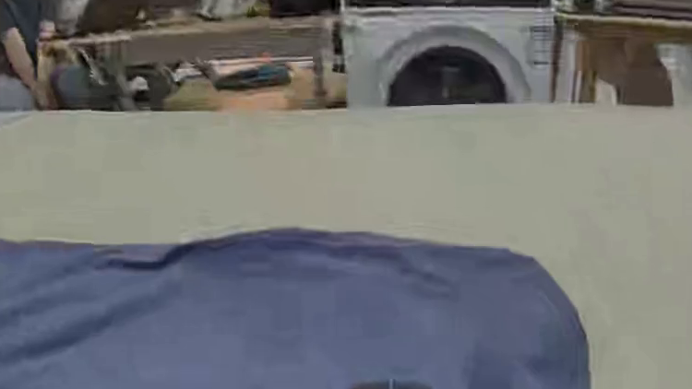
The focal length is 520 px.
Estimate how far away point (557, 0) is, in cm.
135.9
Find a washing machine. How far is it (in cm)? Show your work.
Position in the image: (426, 37)
Opposite edges: (343, 40), (553, 35)
Span in the image = sqrt((553 - 343)^2 + (40 - 35)^2) = 210 px
True span ≈ 58.8 cm
Depth = focal length * true span / span in the image = 520 * 58.8 / 210 = 145.6 cm
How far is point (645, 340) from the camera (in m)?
0.373
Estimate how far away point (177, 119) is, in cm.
111.1
